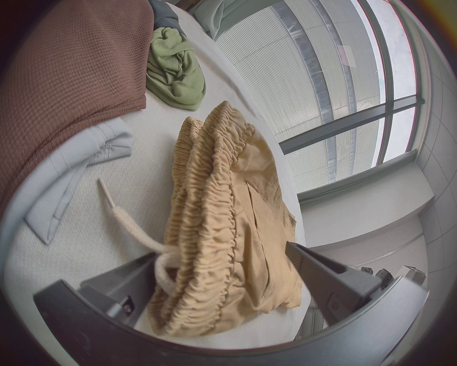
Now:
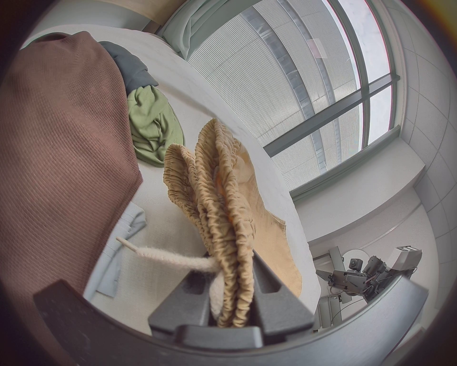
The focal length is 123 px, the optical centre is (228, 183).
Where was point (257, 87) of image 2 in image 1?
[281, 81]
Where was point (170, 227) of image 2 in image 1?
[164, 171]
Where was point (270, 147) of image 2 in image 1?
[284, 145]
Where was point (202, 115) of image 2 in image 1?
[225, 85]
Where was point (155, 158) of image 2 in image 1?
[168, 91]
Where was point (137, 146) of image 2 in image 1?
[151, 75]
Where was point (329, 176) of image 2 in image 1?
[337, 187]
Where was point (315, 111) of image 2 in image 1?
[335, 118]
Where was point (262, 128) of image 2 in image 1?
[279, 124]
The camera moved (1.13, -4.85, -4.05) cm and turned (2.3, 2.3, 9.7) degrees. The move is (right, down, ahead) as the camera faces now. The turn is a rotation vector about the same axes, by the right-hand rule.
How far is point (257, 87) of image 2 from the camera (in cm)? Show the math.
Same point in image 1: (281, 81)
Lens distortion: too large to triangulate
Depth by eye ≈ 90.9 cm
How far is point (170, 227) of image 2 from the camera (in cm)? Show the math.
Same point in image 1: (164, 171)
Lens distortion: too large to triangulate
Depth by eye ≈ 13.3 cm
